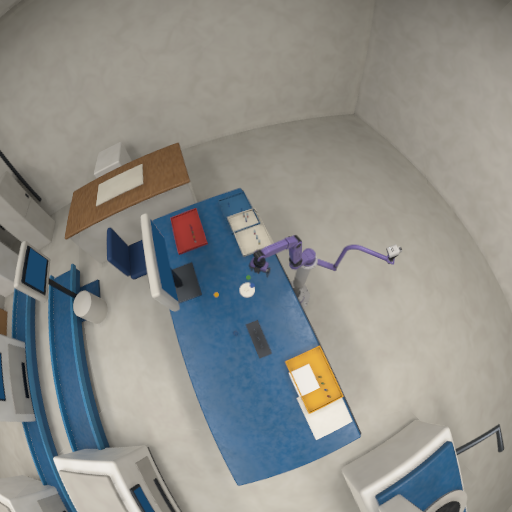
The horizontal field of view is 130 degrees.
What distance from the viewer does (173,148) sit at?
9.064 feet

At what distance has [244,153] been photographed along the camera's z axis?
3879 millimetres

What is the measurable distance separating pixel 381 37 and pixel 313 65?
1743mm

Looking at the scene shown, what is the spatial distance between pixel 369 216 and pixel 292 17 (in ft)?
12.436

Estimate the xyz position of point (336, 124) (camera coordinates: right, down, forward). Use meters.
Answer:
(1.862, -3.041, 4.366)

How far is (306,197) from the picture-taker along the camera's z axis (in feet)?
10.836

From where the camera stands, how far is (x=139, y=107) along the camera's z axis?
293.5 cm

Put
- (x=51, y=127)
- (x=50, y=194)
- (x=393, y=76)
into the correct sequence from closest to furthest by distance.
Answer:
1. (x=51, y=127)
2. (x=393, y=76)
3. (x=50, y=194)

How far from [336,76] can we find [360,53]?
87.7cm

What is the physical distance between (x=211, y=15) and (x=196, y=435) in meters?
5.685

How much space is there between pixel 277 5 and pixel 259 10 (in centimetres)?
34.3

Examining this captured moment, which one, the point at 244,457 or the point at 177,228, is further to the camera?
the point at 177,228

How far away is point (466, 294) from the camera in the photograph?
239.1 centimetres

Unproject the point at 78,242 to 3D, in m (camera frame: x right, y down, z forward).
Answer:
(-2.395, -0.182, 2.376)

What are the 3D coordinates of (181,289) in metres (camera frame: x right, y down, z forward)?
(-0.615, 0.277, 1.777)

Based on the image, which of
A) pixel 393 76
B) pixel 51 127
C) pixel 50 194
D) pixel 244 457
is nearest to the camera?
pixel 244 457

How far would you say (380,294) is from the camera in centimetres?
253.9

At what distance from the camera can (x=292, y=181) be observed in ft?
11.399

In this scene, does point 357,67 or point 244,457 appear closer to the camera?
point 244,457

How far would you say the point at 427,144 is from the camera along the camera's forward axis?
3121 millimetres

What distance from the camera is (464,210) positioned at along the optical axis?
286.5 centimetres

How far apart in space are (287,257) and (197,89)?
10.770 ft

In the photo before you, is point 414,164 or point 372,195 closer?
point 372,195
